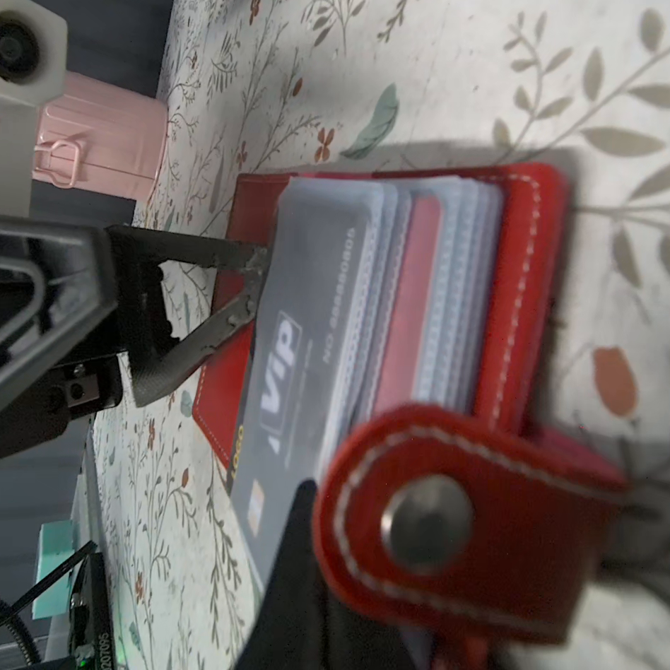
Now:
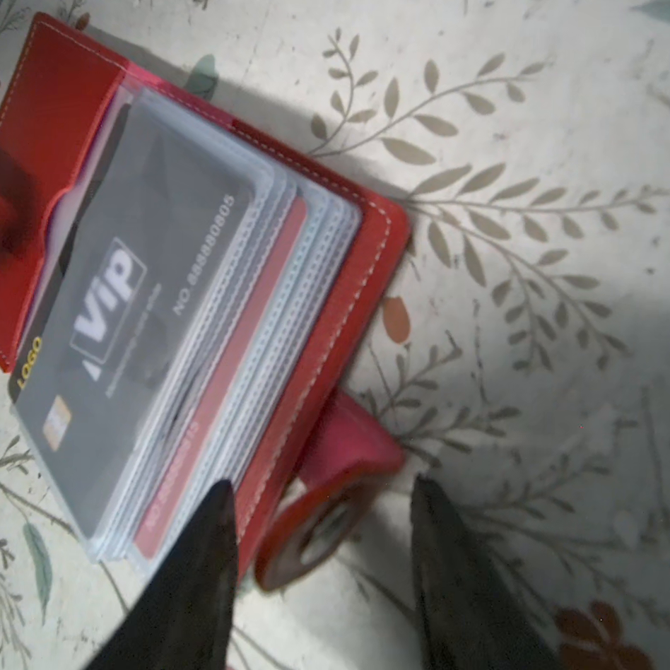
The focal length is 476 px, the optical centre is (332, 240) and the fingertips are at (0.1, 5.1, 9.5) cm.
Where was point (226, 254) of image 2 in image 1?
[356, 285]
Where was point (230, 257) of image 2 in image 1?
[360, 287]
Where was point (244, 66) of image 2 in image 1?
[422, 86]
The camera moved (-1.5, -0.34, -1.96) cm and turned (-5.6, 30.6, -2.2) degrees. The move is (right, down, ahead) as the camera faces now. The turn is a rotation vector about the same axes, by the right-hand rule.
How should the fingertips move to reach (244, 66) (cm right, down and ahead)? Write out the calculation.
In image 1: (422, 86)
Lens distortion: small
Without the rotation = (422, 86) rotated by (5.6, -30.6, 2.2) degrees = (166, 23)
Shift in x = 166 − 244 = -78 px
Pixels from centre = 166 − 332 = -166 px
Depth = (focal length × move right − pixels from centre × move ahead) / shift = (476 × (-1.5) − (-166) × (-1.96)) / (-78) = (-714 − 325.36) / (-78) = -1039.36 / (-78) = 13.3 cm
Right of the camera ≈ -2.5 cm
Down from the camera ≈ -4.6 cm
Offset = (right, down, depth) − fingertips = (-2.5, -4.6, 13.3) − (0.1, 5.1, 9.5) = (-2.6, -9.7, 3.8) cm
Between the fingers? no
